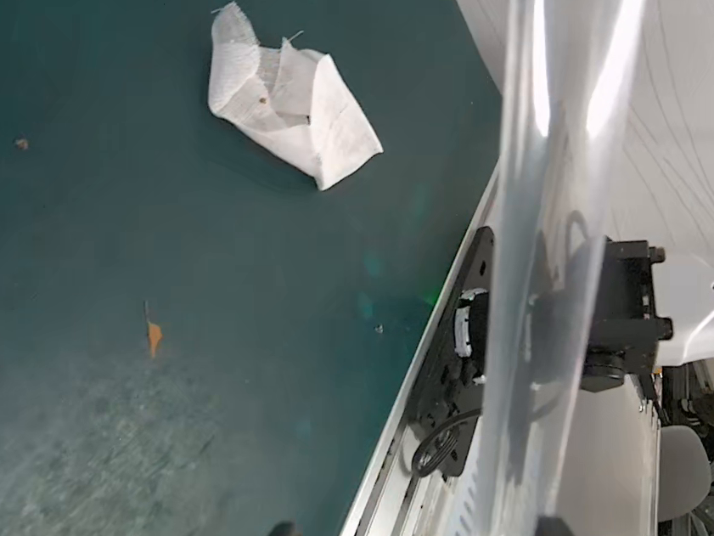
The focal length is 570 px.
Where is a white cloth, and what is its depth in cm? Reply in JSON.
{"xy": [281, 94], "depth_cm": 29.7}
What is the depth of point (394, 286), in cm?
39.0
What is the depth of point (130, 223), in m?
0.241
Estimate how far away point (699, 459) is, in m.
1.152
